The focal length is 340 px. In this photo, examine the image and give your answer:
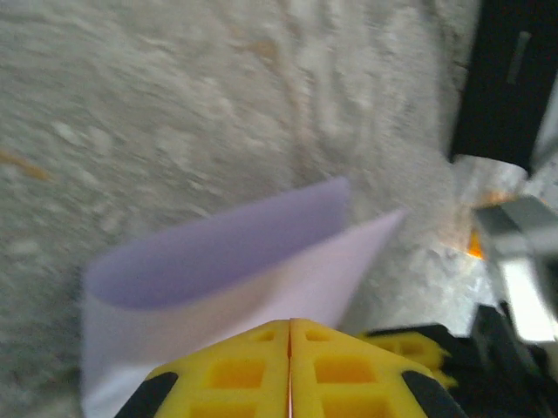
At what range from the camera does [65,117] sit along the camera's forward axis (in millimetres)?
61

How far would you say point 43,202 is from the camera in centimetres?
6.2

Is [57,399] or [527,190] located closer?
[57,399]

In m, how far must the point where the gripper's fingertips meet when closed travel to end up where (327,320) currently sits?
0.066

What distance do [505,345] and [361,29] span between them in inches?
5.43

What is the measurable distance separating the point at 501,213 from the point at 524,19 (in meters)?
0.100

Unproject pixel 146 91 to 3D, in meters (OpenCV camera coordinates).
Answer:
(-0.028, -0.024, 0.069)

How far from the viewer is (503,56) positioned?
166 millimetres

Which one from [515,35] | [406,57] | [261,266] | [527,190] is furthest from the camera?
[527,190]

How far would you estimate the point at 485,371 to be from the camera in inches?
5.21

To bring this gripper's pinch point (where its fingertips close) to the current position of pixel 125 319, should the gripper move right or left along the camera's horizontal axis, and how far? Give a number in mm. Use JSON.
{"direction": "left", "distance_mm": 38}

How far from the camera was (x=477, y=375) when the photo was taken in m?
0.130

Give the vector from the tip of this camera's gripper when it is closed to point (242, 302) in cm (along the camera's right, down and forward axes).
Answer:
(-1.4, -0.6, 1.4)

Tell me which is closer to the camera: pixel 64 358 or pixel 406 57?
pixel 64 358

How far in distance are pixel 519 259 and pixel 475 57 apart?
0.388ft

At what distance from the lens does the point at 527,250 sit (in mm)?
104

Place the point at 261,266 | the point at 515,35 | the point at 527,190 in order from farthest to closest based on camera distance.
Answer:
the point at 527,190, the point at 515,35, the point at 261,266

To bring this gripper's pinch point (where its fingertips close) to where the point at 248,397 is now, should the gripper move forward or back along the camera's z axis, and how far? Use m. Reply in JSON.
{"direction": "back", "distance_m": 0.036}

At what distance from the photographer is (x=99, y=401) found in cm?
8.3

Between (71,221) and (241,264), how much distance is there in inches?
1.89

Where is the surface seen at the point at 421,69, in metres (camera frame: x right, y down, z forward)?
(0.059, -0.060, 0.146)

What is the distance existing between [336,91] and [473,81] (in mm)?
111

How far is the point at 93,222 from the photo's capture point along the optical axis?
70mm

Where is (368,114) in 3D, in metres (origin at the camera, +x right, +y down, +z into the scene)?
(0.032, -0.036, 0.128)

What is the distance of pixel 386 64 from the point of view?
0.413ft

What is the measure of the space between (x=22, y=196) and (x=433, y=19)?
0.507ft

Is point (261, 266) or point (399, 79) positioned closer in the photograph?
point (261, 266)
